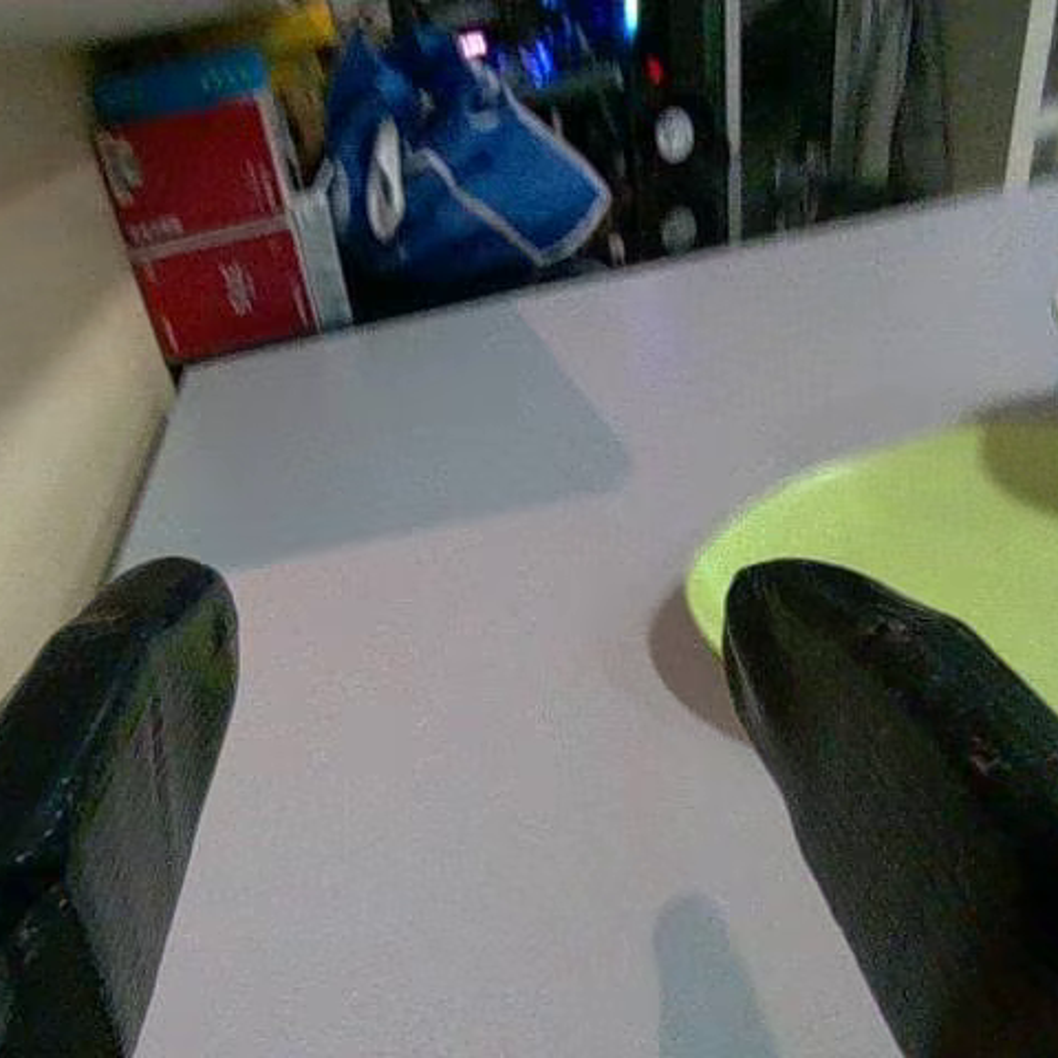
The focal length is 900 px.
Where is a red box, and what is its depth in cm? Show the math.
Pixel: (155, 159)
Endpoints: (112, 191), (281, 152)
Size in the image = √((281 − 112)² + (191 − 152)²) = 173 px
Real size ≈ 15.1 cm
Depth = focal length × real size ÷ size in the image = 900 × 15.1 ÷ 173 = 78.6 cm
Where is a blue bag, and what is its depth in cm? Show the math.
Pixel: (452, 188)
Endpoints: (326, 168), (565, 143)
Size in the image = √((565 − 326)² + (168 − 143)²) = 240 px
Real size ≈ 23.9 cm
Depth = focal length × real size ÷ size in the image = 900 × 23.9 ÷ 240 = 89.6 cm
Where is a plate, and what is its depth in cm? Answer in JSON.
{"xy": [988, 519], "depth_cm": 35.9}
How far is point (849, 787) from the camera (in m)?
0.08
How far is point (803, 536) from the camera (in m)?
0.37
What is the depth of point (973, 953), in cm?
6.4
